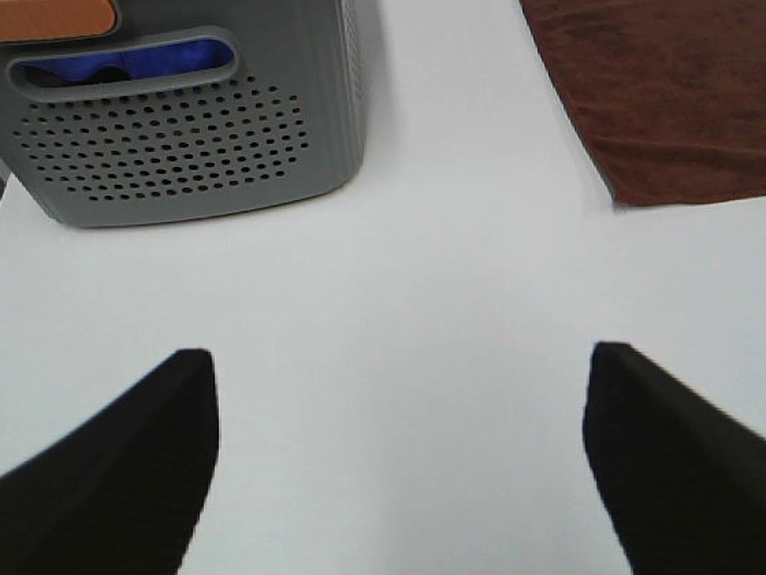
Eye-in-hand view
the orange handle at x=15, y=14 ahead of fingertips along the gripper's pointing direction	24 cm
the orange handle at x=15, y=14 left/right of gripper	left
